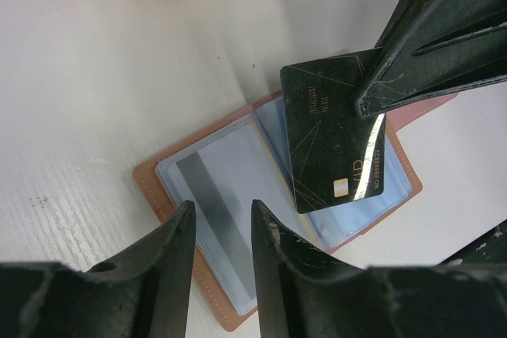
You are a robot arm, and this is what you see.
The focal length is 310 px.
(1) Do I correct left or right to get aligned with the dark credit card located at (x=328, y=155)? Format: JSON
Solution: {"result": "right"}
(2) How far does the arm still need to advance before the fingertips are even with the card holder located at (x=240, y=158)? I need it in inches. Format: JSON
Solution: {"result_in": 1.2}
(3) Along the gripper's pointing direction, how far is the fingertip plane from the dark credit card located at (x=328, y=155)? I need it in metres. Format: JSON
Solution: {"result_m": 0.030}
